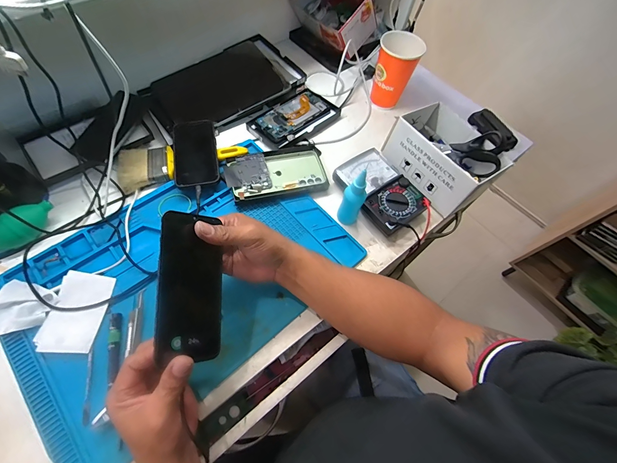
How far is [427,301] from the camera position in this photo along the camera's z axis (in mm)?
416

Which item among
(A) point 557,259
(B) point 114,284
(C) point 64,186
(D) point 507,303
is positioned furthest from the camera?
(D) point 507,303

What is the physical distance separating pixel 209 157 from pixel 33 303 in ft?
1.094

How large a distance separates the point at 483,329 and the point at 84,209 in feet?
2.001

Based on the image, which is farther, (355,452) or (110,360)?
(110,360)

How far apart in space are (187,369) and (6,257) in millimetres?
385

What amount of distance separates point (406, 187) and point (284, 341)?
0.333 metres

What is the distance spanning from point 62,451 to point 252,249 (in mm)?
322

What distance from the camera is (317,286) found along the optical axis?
40.3 cm

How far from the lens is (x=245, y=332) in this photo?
16.51 inches

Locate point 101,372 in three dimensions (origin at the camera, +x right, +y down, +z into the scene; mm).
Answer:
(-267, 181, 371)

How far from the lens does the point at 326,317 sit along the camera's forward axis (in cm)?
41.9

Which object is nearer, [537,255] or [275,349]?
[275,349]

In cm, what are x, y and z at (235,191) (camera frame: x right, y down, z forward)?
(-12.7, -6.9, 50.9)

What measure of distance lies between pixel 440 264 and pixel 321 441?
1.156 metres

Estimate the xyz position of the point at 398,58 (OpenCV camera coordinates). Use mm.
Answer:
(168, -324, 573)

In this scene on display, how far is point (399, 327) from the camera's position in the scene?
395mm

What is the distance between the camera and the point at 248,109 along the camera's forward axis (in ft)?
1.977

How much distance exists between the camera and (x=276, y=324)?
43.2cm

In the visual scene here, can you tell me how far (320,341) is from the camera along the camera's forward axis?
0.518m

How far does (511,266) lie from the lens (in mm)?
1278

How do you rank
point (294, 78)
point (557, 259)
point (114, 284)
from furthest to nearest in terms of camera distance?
point (557, 259)
point (294, 78)
point (114, 284)

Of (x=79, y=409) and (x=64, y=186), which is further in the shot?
(x=64, y=186)
